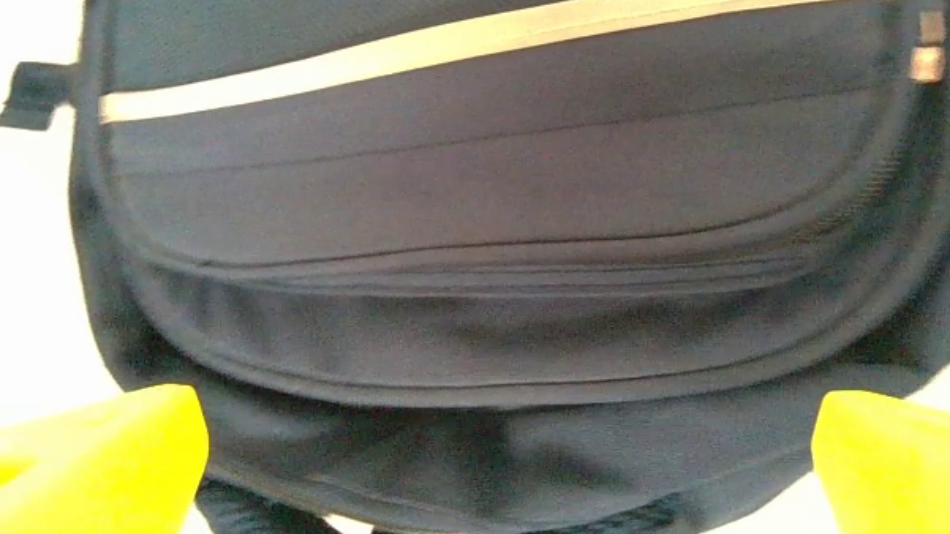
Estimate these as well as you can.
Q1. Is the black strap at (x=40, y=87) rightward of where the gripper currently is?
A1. no

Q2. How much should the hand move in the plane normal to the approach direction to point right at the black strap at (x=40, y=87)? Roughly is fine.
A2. Go 26 cm left and 3 cm down.

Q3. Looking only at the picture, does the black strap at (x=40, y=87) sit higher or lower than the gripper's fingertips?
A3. In the picture, the black strap at (x=40, y=87) appears higher than the gripper's fingertips.

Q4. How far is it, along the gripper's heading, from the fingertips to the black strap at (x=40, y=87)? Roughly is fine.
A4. 26 cm or so.

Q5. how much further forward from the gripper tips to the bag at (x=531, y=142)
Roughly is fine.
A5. 8 cm in the pointing direction.

